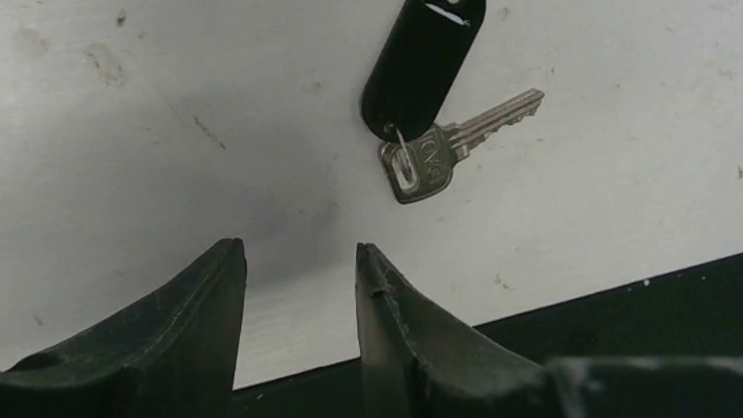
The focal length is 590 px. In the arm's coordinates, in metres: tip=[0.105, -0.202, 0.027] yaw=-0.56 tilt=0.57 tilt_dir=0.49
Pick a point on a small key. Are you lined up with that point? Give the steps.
Small key: pixel (445, 143)
Going straight down, the gripper lands at: (279, 218)
Gap right in the image ~ 0.049 m
Gap up in the image ~ 0.019 m
Image right, in the arm's axes = (cos(yaw), sin(yaw)) = (cos(-0.56), sin(-0.56)) = (0.847, -0.531)
Image up, in the arm's axes = (-sin(yaw), cos(yaw)) = (0.531, 0.847)
Move = gap right * image right + gap up * image up = 0.049 * (0.847, -0.531) + 0.019 * (0.531, 0.847) = (0.052, -0.010) m
Target = tip + move = (0.105, -0.202) + (0.052, -0.010) = (0.157, -0.212) m
Distance to move = sqrt(0.052**2 + (-0.010)**2) = 0.053 m
Lined up (within 0.02 m)? 0.053 >= 0.02, so no
